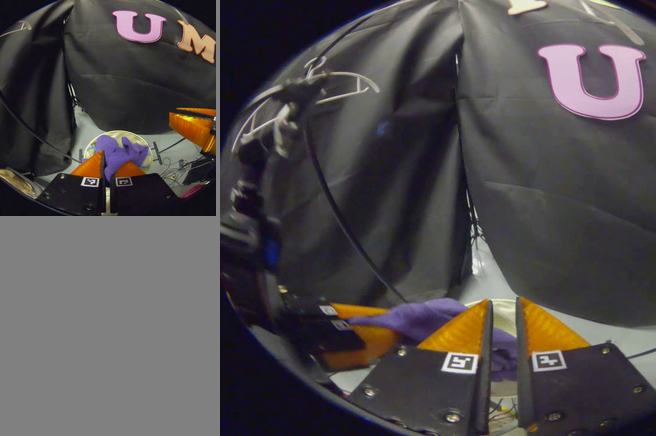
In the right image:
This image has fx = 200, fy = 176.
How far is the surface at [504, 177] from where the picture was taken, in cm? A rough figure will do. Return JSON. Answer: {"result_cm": 65}
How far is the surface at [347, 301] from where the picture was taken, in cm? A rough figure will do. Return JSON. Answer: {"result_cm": 82}
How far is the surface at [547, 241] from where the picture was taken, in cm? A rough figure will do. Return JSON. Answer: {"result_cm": 61}
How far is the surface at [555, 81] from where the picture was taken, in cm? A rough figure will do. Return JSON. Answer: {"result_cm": 34}
